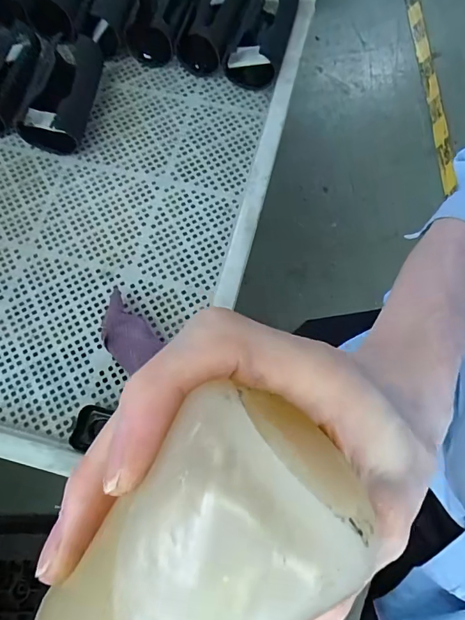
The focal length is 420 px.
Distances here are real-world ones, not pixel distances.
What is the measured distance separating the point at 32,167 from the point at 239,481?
0.64m

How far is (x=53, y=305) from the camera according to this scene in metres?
0.55

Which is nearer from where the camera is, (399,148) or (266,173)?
(266,173)

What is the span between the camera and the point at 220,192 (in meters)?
0.59

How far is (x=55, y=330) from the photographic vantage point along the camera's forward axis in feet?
1.75

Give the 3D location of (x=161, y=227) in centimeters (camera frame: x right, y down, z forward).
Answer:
(-9.9, -11.5, 57.7)

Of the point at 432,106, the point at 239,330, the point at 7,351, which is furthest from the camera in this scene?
the point at 432,106

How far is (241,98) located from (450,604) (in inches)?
25.97

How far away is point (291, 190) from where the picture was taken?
3.728 ft

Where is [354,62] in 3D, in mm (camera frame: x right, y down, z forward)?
(367, -743, 1250)

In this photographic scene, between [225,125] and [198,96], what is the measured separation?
66mm

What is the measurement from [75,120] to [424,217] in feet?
2.98

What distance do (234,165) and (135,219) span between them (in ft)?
0.54

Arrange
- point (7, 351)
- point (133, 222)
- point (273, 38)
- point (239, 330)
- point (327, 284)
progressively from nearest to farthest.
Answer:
1. point (239, 330)
2. point (7, 351)
3. point (133, 222)
4. point (273, 38)
5. point (327, 284)

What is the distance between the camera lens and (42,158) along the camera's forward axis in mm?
608

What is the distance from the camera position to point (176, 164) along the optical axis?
0.60 metres

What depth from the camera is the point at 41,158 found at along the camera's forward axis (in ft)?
2.00

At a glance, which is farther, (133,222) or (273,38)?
(273,38)

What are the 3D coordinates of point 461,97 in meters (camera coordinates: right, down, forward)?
(0.686, -0.636, 1.247)

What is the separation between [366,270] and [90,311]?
2.576ft

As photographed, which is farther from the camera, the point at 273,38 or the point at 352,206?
the point at 352,206

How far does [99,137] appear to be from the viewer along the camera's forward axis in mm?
618

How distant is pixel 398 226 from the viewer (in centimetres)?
111.3
